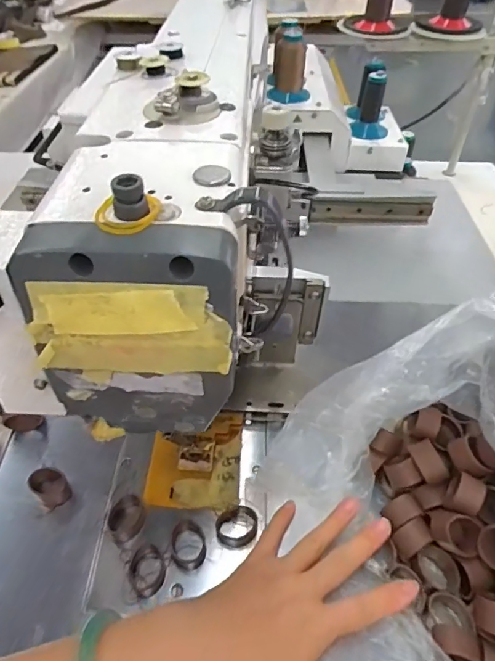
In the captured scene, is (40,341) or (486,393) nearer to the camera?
(40,341)

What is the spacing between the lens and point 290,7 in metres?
1.740

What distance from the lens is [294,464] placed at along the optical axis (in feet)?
1.307

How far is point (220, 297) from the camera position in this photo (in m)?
0.222

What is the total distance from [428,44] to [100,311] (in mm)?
852

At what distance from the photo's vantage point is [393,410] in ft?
1.190

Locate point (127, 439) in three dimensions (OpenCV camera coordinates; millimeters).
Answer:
(-112, 101, 431)

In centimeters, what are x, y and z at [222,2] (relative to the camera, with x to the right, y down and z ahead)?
(-3.1, -40.3, 53.8)

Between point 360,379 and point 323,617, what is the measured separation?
0.157 meters

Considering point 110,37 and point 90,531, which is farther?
point 110,37

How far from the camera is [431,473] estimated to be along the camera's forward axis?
371 millimetres

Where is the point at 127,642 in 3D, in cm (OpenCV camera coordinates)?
(-7.1, 18.2, 28.1)

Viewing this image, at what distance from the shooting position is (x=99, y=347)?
0.797ft

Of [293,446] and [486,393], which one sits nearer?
[486,393]

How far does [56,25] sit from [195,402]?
2.040 meters

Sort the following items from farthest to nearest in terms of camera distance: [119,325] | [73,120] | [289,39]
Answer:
[289,39], [73,120], [119,325]

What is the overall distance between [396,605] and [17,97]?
1.432 m

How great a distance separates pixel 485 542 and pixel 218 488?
7.88 inches

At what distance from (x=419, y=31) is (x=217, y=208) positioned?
2.581 feet

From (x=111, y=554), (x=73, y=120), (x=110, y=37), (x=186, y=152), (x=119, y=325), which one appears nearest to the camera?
(x=119, y=325)

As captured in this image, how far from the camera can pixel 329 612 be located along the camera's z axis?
0.315 m

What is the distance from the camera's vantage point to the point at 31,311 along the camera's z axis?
22.9 cm

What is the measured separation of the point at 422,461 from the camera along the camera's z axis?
0.376m
